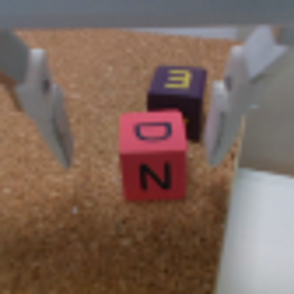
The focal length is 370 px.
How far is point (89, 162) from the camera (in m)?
0.23
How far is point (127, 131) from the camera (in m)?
0.19
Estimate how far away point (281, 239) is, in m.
0.33
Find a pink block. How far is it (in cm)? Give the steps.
Position in the image: (152, 145)
Edges: (154, 113), (154, 197)
Size in pixels = 197 - 113 = 84 px
Physical size ≈ 4.5 cm
Distance from the camera = focal length · physical size / size in pixels = 370 · 4.5 / 84 = 19.8 cm
